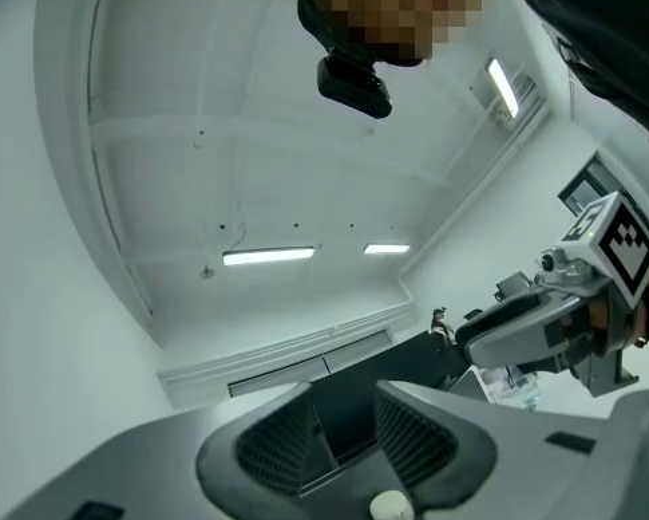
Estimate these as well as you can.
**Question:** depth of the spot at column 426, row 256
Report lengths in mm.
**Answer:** It's roughly 4389 mm from the lens.

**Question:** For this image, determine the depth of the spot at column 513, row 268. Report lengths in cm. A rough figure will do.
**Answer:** It's roughly 282 cm from the lens.

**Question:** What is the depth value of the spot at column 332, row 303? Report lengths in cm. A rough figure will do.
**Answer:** The camera is 389 cm from the spot at column 332, row 303.

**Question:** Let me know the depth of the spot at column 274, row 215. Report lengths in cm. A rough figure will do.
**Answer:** Depth: 282 cm.

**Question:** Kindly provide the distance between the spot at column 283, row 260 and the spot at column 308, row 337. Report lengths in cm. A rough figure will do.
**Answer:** 134 cm or so.

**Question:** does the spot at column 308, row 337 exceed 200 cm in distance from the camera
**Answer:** Yes.

